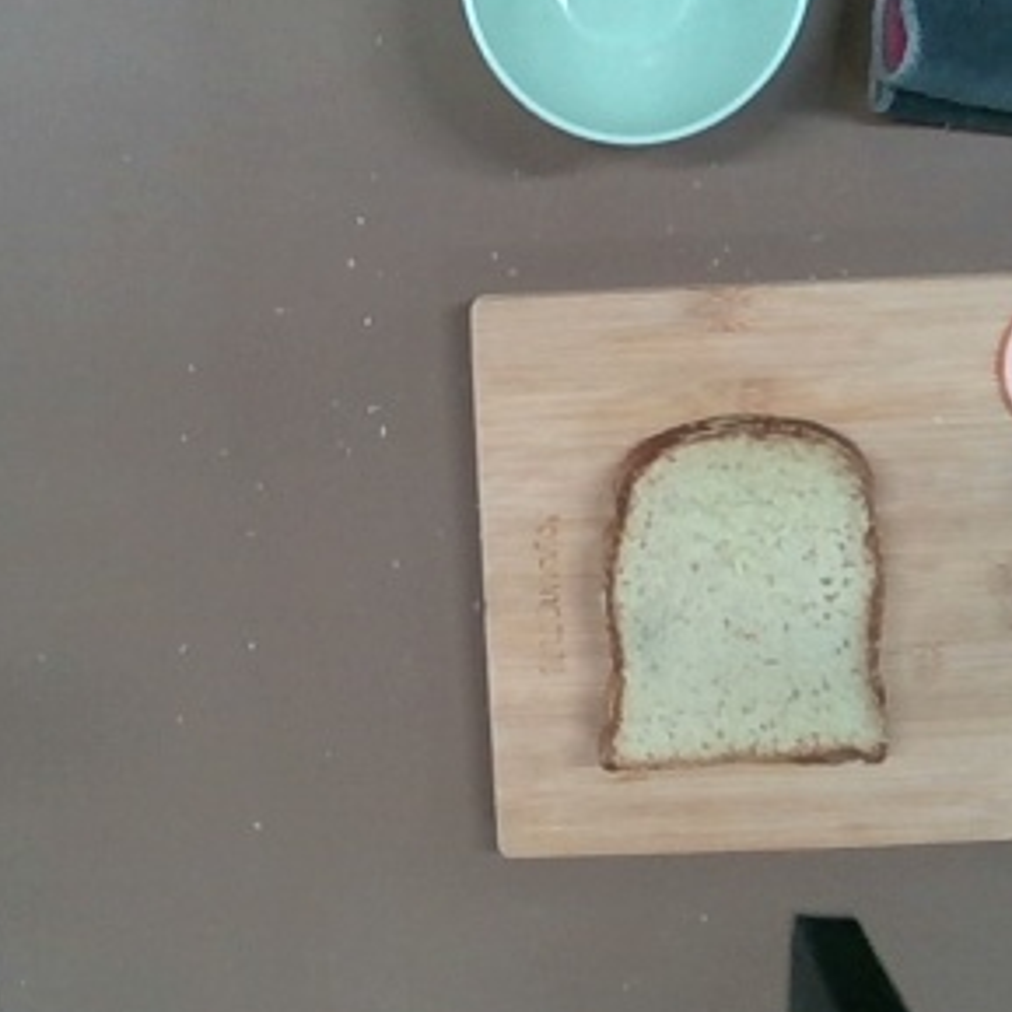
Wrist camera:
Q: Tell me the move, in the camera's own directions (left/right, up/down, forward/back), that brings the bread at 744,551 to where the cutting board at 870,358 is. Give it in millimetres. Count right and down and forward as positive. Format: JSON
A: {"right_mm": 48, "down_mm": -75, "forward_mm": -8}
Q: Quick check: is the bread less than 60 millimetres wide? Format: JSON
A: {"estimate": false}
